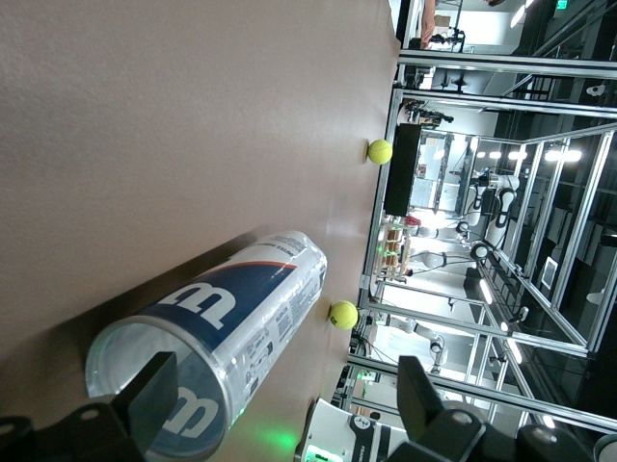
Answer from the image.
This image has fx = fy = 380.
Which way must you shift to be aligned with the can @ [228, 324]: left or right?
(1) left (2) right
(1)
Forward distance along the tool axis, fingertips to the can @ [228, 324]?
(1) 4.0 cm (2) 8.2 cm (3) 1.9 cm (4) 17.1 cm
(3)
